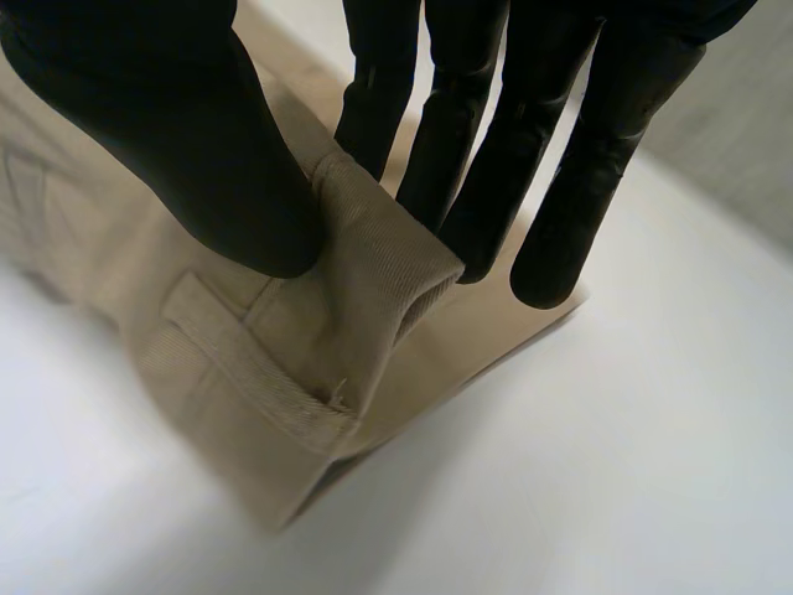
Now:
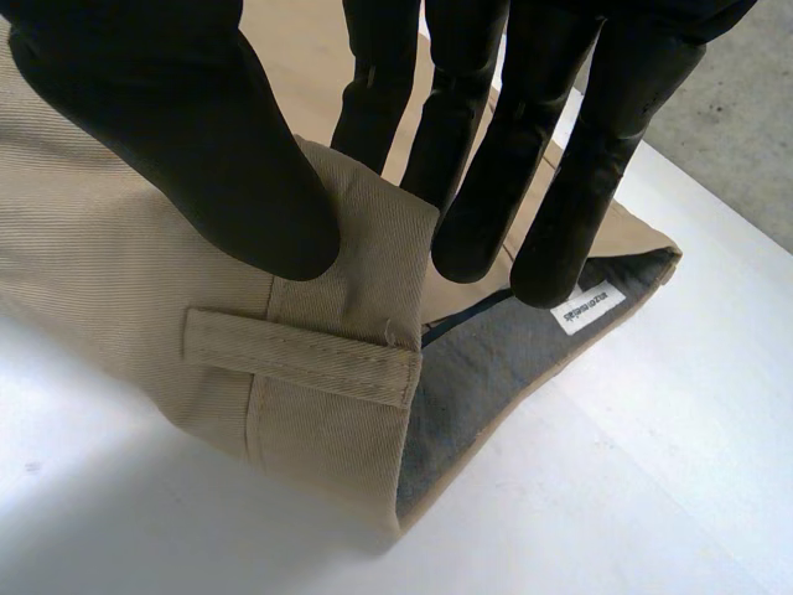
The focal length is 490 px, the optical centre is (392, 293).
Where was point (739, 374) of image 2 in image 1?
[696, 384]
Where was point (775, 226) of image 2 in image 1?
[771, 225]
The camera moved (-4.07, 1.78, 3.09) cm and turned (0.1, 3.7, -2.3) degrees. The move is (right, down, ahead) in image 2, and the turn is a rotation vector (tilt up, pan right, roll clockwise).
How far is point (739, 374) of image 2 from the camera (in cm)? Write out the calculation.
Match in image 1: (696, 384)
Lens distortion: small
Corrected for the turn = (696, 384) rotated by (-0.1, -3.7, 2.3) degrees = (650, 393)
Shift in x = 650 - 739 = -89 px
Pixels from centre = 650 - 392 = 258 px
Depth = (focal length * move right - pixels from centre * move ahead) / shift = (490 * (-4.07) - 258 * 3.09) / (-89) = (-1994.3 - 797.22) / (-89) = -2791.52 / (-89) = 31.4 cm
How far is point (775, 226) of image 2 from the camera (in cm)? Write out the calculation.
Match in image 1: (771, 225)
Lens distortion: small
Corrected for the turn = (771, 225) rotated by (-0.1, -3.7, 2.3) degrees = (725, 243)
Shift in x = 725 - 775 = -50 px
Pixels from centre = 725 - 392 = 333 px
Depth = (focal length * move right - pixels from centre * move ahead) / shift = (490 * (-4.07) - 333 * 3.09) / (-50) = (-1994.3 - 1028.97) / (-50) = -3023.27 / (-50) = 60.5 cm
